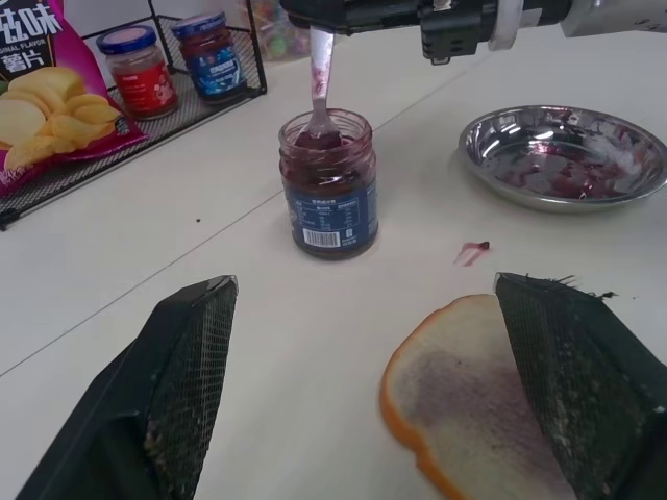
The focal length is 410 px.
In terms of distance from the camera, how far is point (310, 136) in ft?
0.75

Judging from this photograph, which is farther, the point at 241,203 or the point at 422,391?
the point at 241,203

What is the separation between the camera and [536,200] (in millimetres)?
265

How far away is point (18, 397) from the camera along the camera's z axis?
0.21 meters

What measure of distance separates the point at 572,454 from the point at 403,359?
0.411ft

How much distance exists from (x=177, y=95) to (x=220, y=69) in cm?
9.3

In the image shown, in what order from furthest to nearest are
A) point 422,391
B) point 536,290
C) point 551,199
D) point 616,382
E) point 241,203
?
point 241,203
point 551,199
point 422,391
point 536,290
point 616,382

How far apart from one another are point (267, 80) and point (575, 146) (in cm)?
35.8

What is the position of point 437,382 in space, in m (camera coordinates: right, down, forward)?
(0.046, 0.059, 0.185)

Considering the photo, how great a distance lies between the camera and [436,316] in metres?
0.21

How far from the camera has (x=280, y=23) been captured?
0.52 meters

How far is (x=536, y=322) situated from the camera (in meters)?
0.08

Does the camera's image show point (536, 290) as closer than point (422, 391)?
Yes

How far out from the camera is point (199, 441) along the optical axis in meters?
0.07

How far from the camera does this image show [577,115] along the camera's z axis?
0.33 m

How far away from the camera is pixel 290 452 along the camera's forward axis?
18.1 centimetres

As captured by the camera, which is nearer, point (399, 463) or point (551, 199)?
point (399, 463)

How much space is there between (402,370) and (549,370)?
11.8cm

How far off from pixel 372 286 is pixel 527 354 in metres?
0.16

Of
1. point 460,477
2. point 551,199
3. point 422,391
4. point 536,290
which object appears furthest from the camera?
point 551,199

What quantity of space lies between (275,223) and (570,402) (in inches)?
9.90

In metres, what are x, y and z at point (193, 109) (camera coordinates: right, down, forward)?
(-0.158, -0.160, 0.461)

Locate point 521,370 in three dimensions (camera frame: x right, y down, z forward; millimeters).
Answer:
(41, 26, 90)
